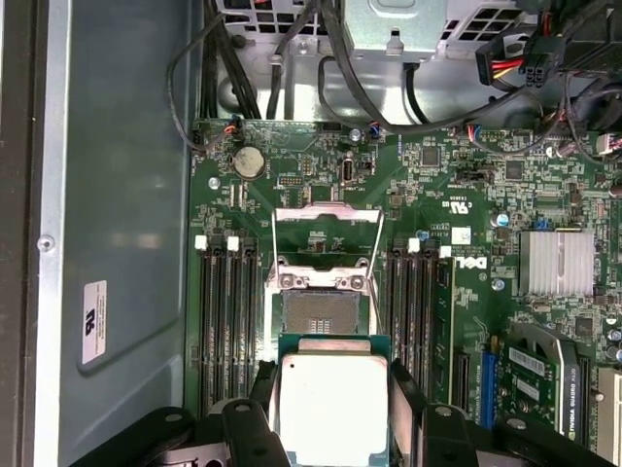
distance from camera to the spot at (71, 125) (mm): 115
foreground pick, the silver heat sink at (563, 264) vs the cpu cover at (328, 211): cpu cover
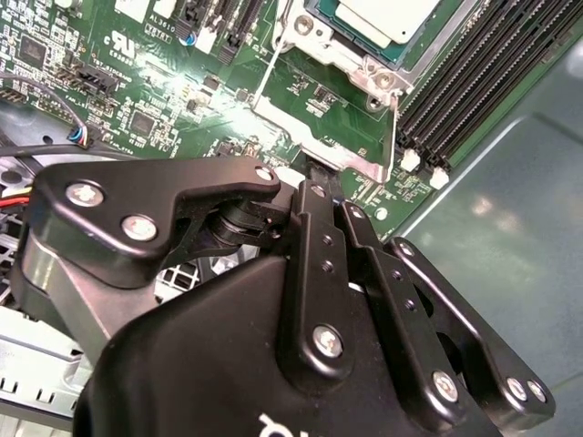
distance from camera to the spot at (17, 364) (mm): 183
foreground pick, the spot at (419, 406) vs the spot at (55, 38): spot at (419, 406)
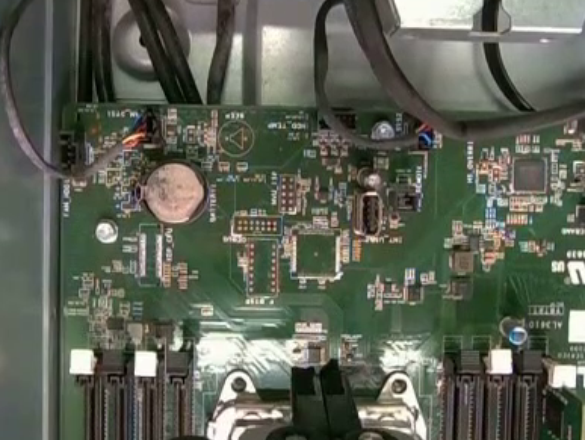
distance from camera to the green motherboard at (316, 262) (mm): 209
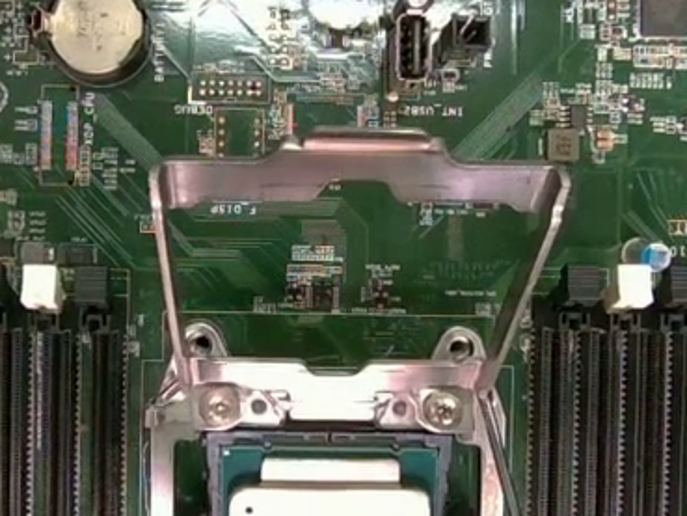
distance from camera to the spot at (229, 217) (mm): 157
